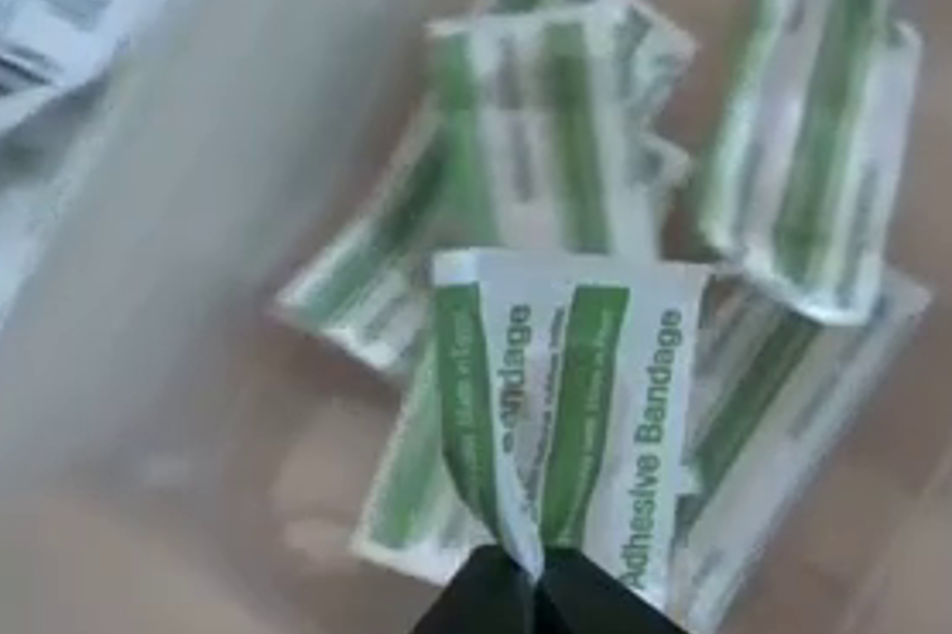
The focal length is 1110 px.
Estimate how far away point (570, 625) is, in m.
0.085
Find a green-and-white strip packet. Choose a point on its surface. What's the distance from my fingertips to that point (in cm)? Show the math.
Where the fingertips would meet: pixel (544, 587), depth ≈ 10.9 cm
Green-and-white strip packet: pixel (799, 190), depth ≈ 19.0 cm
Ahead = object depth - fingertip depth = 19.0 - 10.9 = 8.1 cm
Right of the fingertips ≈ 5.2 cm
Down from the fingertips ≈ -5.4 cm
Distance = √(ahead² + right² + down²) = √(8.1² + 5.2² + (-5.4)²) = 11.0 cm
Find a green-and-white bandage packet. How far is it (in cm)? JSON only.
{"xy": [792, 375], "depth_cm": 18.9}
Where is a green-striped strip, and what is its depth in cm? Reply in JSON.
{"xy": [861, 18], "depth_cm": 19.5}
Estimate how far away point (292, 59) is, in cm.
20.1
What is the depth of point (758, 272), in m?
0.184
